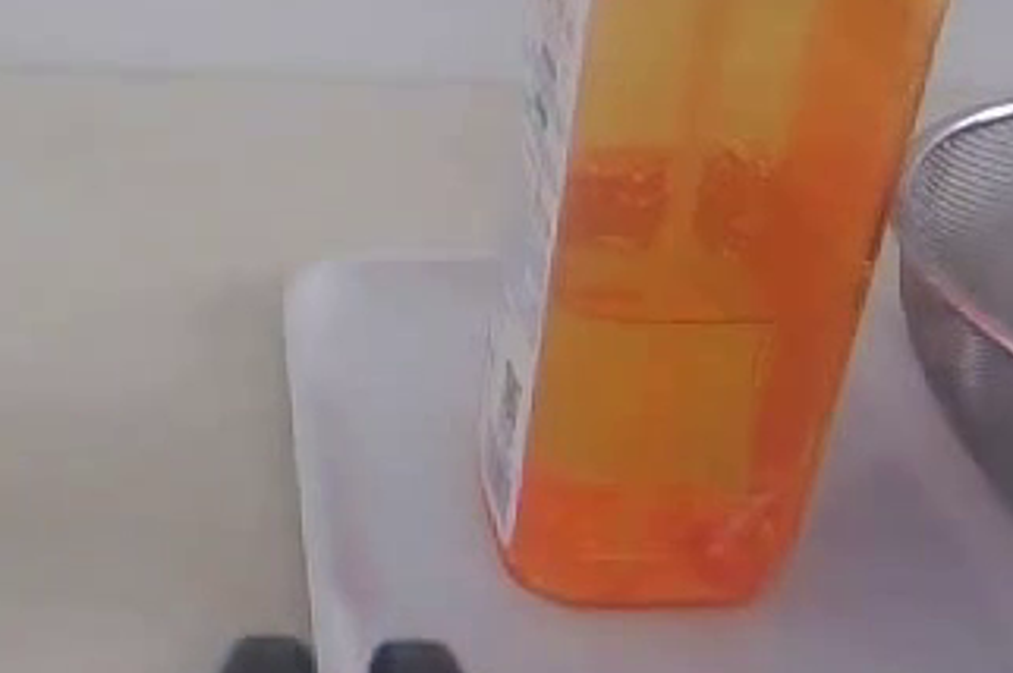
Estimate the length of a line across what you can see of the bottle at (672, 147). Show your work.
Real size ≈ 7.9 cm
Edge pixels: (525, 129), (894, 175)
Size in pixels = √((894 − 525)² + (175 − 129)²) = 372 px
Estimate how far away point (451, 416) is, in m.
0.467
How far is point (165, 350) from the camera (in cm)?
49.4
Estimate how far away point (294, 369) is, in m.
0.474
